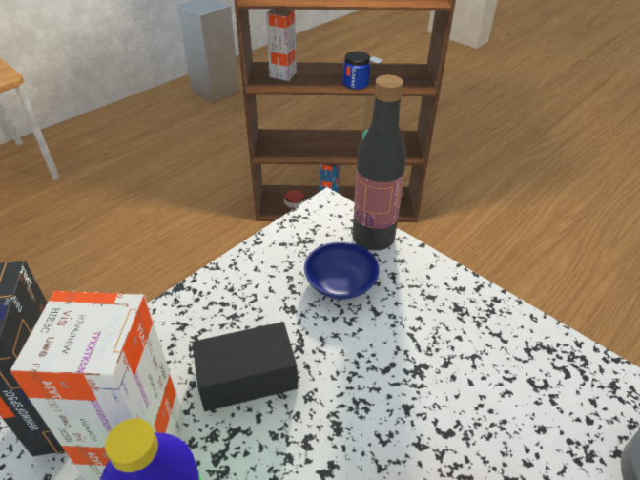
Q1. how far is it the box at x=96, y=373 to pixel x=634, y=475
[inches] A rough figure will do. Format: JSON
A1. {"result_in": 18}

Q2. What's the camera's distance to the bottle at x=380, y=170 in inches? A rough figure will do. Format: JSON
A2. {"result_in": 25}

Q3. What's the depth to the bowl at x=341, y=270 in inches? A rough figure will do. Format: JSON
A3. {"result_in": 27}

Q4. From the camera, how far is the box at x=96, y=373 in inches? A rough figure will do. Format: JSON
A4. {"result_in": 14}

